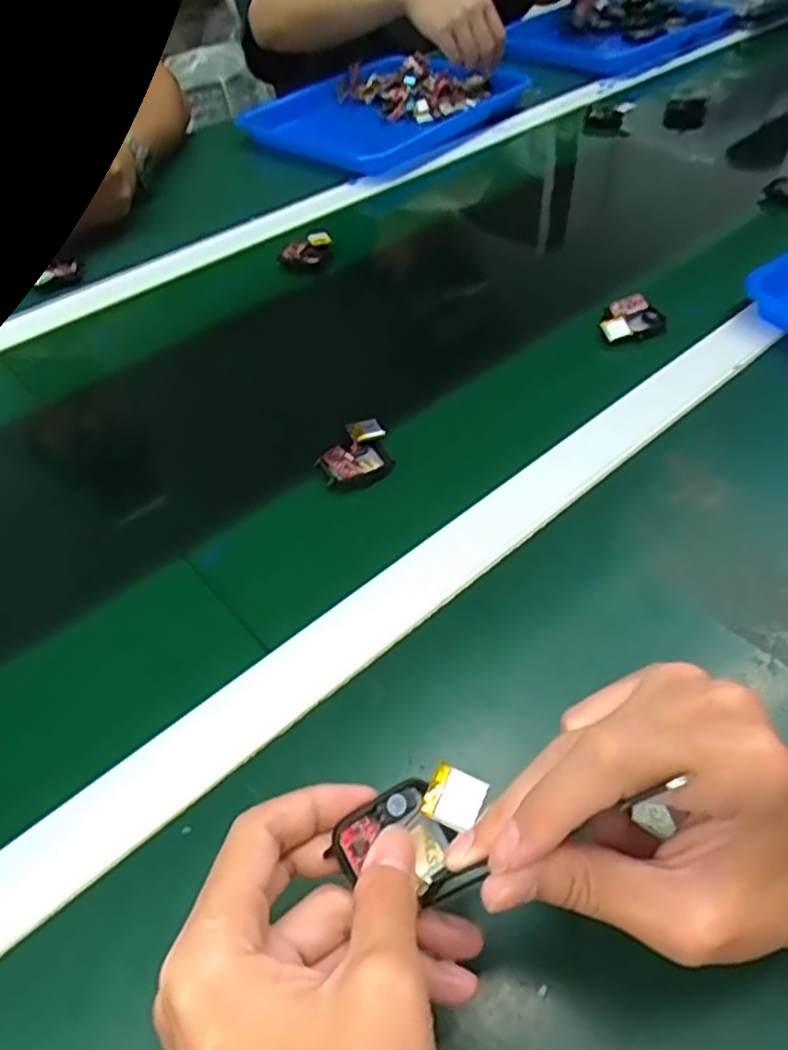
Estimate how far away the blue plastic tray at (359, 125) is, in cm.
89.8
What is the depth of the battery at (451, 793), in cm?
25.9
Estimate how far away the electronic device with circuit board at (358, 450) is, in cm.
47.1
